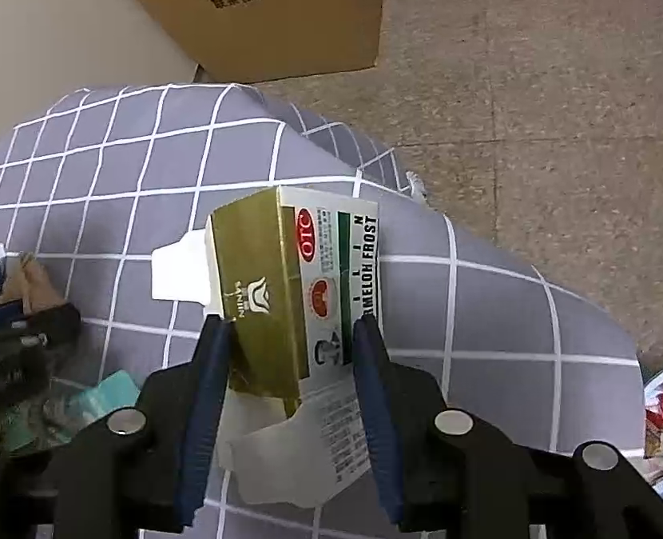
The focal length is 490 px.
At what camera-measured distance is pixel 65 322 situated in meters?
0.209

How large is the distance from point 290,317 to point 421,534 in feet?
0.305

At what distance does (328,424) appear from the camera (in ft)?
0.397

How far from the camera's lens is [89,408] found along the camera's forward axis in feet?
0.573

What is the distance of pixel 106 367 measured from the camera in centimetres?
21.1

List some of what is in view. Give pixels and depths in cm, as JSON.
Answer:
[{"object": "gold-and-white cardboard medicine box", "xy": [297, 290], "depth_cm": 11.7}]

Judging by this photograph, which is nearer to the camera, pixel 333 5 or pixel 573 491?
pixel 573 491

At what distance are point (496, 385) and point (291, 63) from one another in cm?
108.4

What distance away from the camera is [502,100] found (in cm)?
94.3

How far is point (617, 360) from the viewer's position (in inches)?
5.95

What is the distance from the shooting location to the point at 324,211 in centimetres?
13.0

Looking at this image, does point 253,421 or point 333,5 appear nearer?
point 253,421

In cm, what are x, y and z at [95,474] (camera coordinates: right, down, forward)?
(-3.5, 3.2, 6.4)

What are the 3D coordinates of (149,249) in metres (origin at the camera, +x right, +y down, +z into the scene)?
(-0.085, -0.008, 0.221)

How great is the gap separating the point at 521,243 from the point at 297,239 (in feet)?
2.682

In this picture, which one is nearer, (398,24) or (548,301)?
(548,301)

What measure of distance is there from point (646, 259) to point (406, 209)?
789 mm

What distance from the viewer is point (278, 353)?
0.115m
